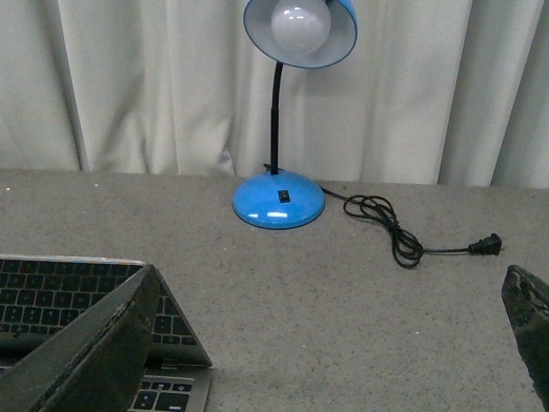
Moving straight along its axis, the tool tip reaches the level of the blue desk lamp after thirty-five centimetres.
